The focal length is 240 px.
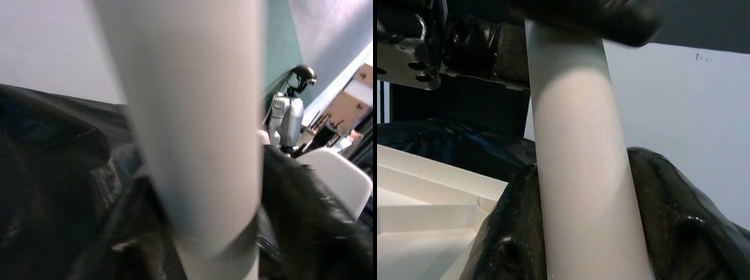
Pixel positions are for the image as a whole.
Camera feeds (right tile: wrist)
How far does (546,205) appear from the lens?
73 millimetres

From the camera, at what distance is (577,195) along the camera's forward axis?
2.74 inches

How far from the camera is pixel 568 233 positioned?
0.068 m

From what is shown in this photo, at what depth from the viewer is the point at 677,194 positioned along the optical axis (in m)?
0.061

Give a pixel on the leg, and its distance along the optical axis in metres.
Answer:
[581,175], 0.072 metres

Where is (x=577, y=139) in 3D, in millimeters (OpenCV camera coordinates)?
(4, 1, 75)

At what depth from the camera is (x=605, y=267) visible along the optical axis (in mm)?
64

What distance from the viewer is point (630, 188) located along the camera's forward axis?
2.90 inches

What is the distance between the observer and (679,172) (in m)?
0.071

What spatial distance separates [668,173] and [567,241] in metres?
0.035

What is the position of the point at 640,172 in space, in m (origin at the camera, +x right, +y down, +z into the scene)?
(0.024, 0.011, 0.074)

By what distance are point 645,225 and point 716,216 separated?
0.067ft

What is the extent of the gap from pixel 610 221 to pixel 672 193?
1.9 cm

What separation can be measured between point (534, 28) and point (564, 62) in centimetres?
2.1

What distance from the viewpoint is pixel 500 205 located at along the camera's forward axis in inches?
2.73
